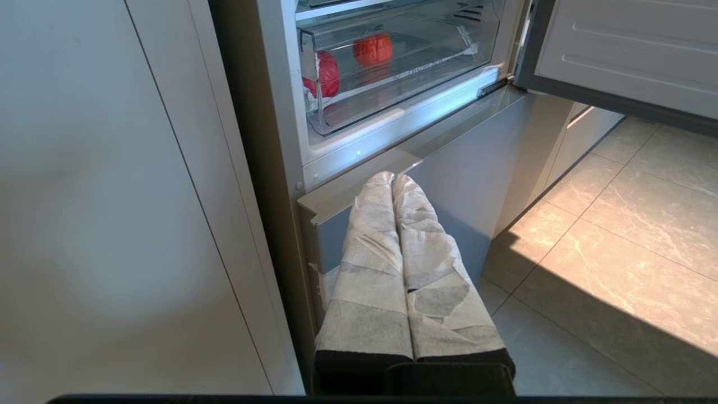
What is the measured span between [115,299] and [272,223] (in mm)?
209

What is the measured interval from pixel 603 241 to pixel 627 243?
0.090m

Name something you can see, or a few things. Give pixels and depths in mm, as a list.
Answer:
- panel [477,163]: 718 mm

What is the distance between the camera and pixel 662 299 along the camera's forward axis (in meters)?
1.294

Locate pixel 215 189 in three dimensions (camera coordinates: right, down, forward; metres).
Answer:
(-0.161, -0.021, 0.408)

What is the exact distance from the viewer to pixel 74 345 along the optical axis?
377 mm

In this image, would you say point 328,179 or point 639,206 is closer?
point 328,179

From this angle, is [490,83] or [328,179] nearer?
[328,179]

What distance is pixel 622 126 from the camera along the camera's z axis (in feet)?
6.863

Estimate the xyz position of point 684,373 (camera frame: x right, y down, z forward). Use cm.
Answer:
(98.7, 50.1, 110.6)

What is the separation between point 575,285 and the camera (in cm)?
134.8

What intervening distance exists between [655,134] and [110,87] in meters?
2.567

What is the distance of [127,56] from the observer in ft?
0.941

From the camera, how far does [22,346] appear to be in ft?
1.124

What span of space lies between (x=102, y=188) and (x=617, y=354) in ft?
4.667

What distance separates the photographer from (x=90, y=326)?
0.378 meters

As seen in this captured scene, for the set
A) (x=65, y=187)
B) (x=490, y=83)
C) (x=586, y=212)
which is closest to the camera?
(x=65, y=187)

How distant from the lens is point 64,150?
28.7 centimetres
